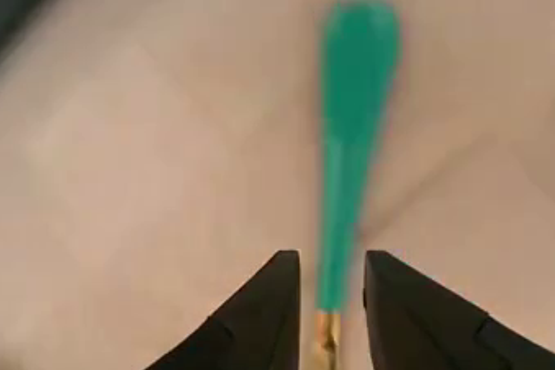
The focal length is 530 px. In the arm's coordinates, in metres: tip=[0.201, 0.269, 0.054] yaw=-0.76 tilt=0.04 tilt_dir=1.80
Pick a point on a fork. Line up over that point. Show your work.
Fork: at (347, 143)
Where the gripper would land: (332, 185)
Gap right in the picture ≈ 0.004 m
Gap up in the picture ≈ 0.013 m
Picture right, in the arm's axes = (cos(yaw), sin(yaw)) = (cos(-0.76), sin(-0.76)) = (0.725, -0.689)
Picture up, in the arm's axes = (-sin(yaw), cos(yaw)) = (0.689, 0.725)
Move = gap right * picture right + gap up * picture up = 0.004 * (0.725, -0.689) + 0.013 * (0.689, 0.725) = (0.012, 0.007) m
Goal = tip + move = (0.201, 0.269) + (0.012, 0.007) = (0.213, 0.276) m
Distance to move = sqrt(0.012^2 + 0.007^2) = 0.014 m
Lined up before moving (within 0.02 m)? 0.014 < 0.02, so yes
